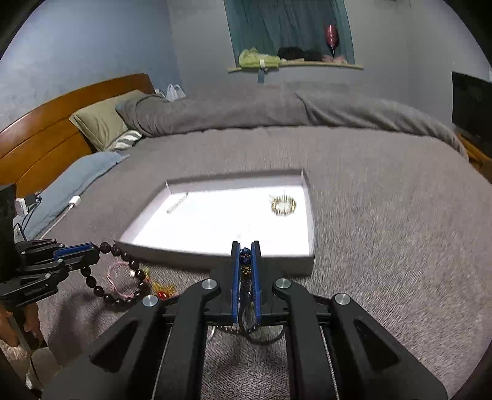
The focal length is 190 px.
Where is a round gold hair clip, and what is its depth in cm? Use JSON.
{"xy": [284, 204], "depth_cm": 30.2}
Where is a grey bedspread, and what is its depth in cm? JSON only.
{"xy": [403, 220], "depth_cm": 21.1}
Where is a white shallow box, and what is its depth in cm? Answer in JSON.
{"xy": [181, 230], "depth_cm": 30.0}
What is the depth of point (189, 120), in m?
0.84
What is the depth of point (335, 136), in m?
0.53
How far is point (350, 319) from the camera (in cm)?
5.3
